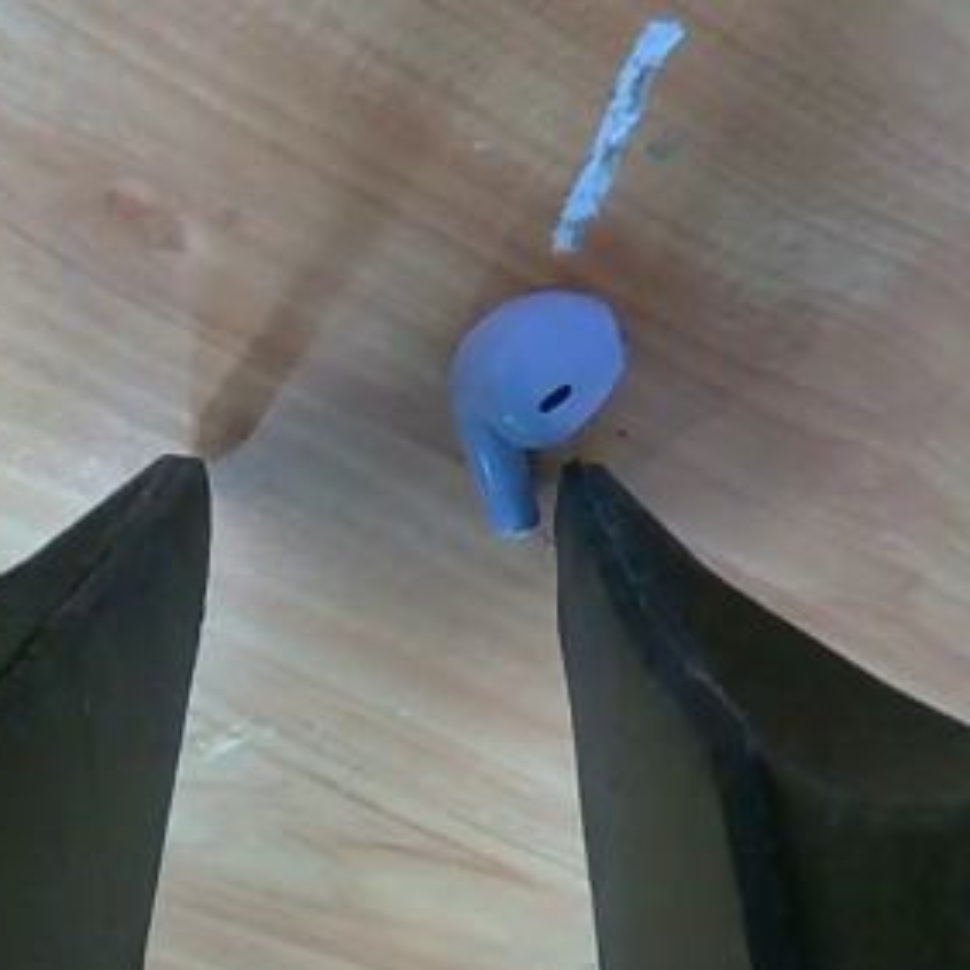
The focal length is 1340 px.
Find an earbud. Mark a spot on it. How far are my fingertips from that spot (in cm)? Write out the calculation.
Where the fingertips would meet: pixel (379, 498), depth ≈ 14.9 cm
Earbud: pixel (534, 373), depth ≈ 14.0 cm
Forward = object depth - fingertip depth = 14.0 - 14.9 = -0.9 cm
Right of the fingertips ≈ 1.7 cm
Down from the fingertips ≈ -1.4 cm
Distance = √(forward² + right² + down²) = √((-0.9)² + 1.7² + (-1.4)²) = 2.4 cm
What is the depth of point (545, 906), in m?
0.202
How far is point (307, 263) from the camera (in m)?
0.138
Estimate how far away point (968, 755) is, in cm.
7.2
